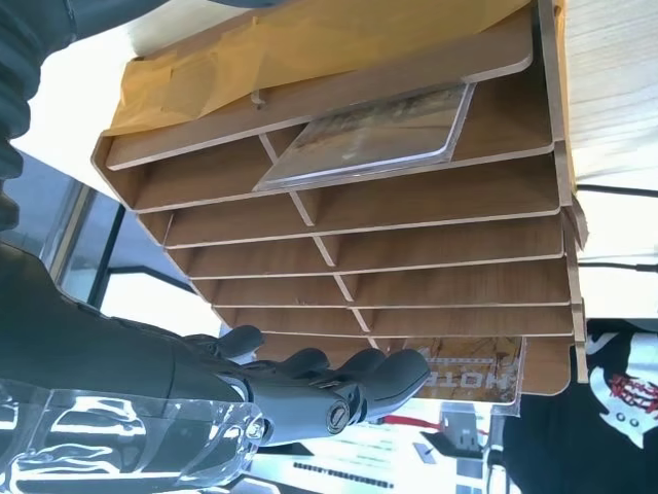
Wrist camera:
the point at (521, 339) depth	8.6 inches
the point at (206, 249)/the point at (558, 92) farther from lens	the point at (206, 249)
the point at (477, 397) camera distance	8.0 inches
the point at (367, 330) camera depth	10.3 inches
distance from camera to the point at (491, 100)	6.6 inches
distance from camera to the point at (97, 43)	10.4 inches
